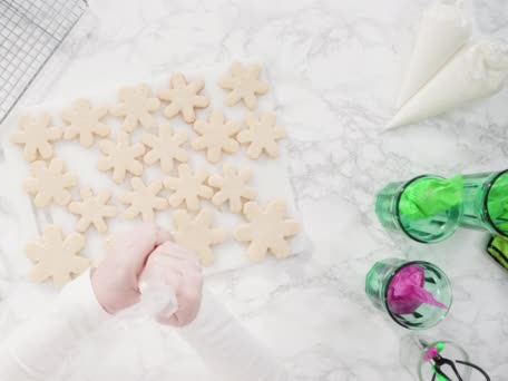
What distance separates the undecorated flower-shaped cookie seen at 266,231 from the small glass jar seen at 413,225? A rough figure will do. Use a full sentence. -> The segment joining the undecorated flower-shaped cookie seen at 266,231 and the small glass jar seen at 413,225 has a length of 0.2 m.
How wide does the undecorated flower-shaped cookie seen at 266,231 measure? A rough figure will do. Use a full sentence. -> The span of the undecorated flower-shaped cookie seen at 266,231 from edge to edge is 0.1 m.
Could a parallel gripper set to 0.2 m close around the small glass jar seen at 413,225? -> yes
